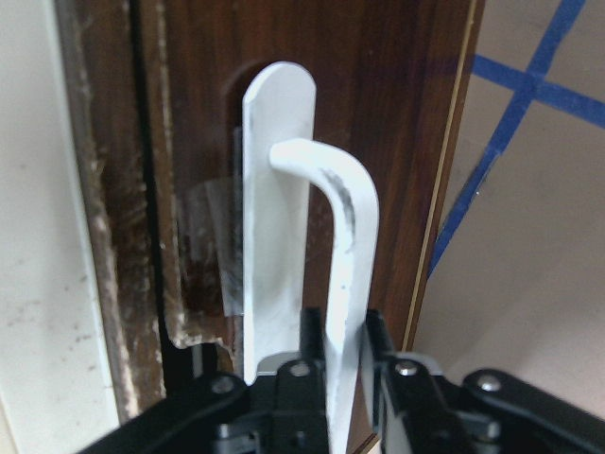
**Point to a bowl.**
The camera can't see the bowl from here.

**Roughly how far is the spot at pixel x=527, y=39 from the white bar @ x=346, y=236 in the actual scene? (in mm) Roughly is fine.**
It's about 167mm.

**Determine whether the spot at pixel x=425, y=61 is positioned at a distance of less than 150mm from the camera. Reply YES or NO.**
NO

